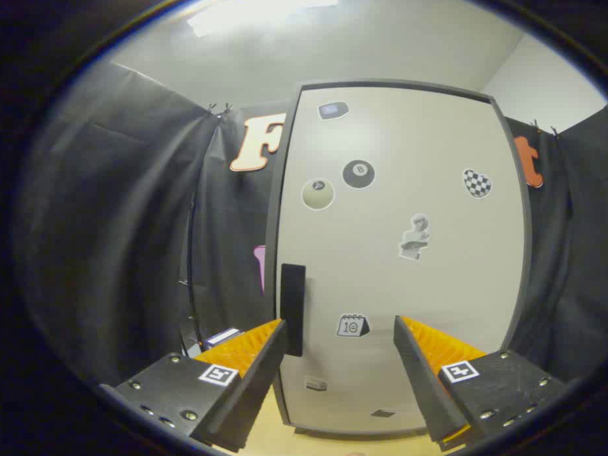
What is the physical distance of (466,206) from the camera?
195mm

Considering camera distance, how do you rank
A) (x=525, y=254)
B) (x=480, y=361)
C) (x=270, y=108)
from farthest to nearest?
(x=270, y=108)
(x=525, y=254)
(x=480, y=361)

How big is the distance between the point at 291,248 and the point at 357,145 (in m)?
0.17

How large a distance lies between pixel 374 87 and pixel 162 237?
0.90 m

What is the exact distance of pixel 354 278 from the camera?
0.745ft

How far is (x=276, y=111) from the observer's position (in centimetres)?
83.6

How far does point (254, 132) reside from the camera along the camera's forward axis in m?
0.85

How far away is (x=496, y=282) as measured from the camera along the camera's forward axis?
0.17 m

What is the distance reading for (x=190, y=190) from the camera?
85.3 cm

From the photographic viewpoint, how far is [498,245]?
0.577ft

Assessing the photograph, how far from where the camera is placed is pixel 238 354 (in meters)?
0.10

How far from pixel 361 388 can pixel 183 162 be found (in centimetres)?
103.5

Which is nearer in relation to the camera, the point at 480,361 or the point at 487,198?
the point at 480,361

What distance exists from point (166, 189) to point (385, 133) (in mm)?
854

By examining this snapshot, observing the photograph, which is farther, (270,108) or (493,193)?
(270,108)

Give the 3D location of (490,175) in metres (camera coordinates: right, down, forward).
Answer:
(0.228, -0.082, 0.186)

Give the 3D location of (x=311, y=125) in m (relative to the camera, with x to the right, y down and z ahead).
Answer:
(0.004, -0.164, 0.269)
